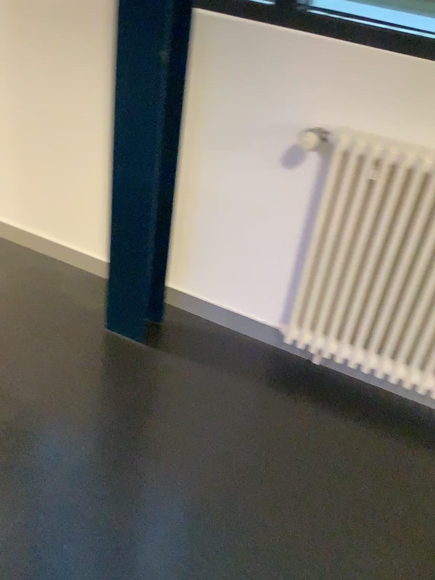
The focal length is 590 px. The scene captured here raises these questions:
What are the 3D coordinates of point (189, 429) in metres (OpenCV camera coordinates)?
(-0.08, 0.42, 1.80)

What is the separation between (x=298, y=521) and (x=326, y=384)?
0.60 m

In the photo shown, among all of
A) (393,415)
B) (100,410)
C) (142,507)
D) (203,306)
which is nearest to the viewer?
(142,507)

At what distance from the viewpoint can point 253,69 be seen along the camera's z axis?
1792 mm

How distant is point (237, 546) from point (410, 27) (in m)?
1.47

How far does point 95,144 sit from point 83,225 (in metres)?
0.36

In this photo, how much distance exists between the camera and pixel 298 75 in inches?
68.5

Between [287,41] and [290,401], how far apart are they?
1117mm

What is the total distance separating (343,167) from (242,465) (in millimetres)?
926

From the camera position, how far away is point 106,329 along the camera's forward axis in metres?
2.13

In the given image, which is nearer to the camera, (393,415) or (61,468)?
(61,468)

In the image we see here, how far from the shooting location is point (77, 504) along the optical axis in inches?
59.9

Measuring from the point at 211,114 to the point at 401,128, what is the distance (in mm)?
601

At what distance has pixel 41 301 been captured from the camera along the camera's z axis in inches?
88.3

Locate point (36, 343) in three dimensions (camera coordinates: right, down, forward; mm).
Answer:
(-622, 182, 2027)

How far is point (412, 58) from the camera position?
159 centimetres

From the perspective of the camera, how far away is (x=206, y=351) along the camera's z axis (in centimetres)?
213

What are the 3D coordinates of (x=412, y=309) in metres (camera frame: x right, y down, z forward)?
(0.60, 0.06, 1.82)

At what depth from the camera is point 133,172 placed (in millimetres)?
1852

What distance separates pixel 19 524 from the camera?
1.45 m

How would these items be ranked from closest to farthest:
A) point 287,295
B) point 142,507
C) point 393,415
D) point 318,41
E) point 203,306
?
point 142,507, point 318,41, point 393,415, point 287,295, point 203,306

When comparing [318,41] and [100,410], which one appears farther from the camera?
[100,410]

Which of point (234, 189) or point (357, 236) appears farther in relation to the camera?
point (234, 189)
